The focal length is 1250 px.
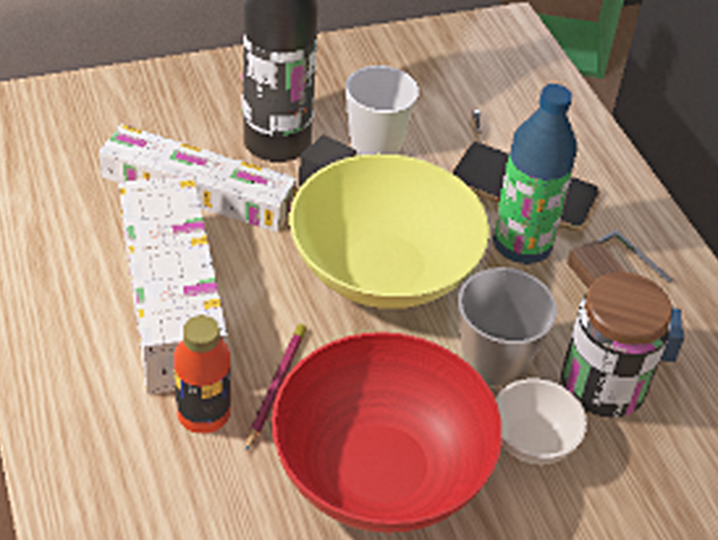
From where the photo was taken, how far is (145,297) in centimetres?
112.9

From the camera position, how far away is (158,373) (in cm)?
112.4

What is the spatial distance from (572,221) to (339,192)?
25.1cm

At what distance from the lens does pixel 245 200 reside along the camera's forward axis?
50.12 inches

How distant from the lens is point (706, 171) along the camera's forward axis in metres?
1.633

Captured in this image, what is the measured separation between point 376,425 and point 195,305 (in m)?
0.195

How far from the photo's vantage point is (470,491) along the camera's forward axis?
1.050m

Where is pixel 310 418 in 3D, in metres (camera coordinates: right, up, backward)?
(-0.042, -0.130, -1.110)

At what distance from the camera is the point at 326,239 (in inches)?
49.95

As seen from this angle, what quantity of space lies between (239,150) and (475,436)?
0.454 metres

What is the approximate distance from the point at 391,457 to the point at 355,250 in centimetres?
25.0

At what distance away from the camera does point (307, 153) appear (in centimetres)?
131.1

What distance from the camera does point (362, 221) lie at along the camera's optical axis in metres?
1.296

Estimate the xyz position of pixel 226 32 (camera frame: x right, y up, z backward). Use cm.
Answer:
(-16.9, 30.2, -158.5)

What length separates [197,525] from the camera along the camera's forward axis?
1.057 meters

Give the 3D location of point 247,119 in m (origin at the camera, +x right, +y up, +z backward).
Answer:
(-0.120, 0.162, -1.338)
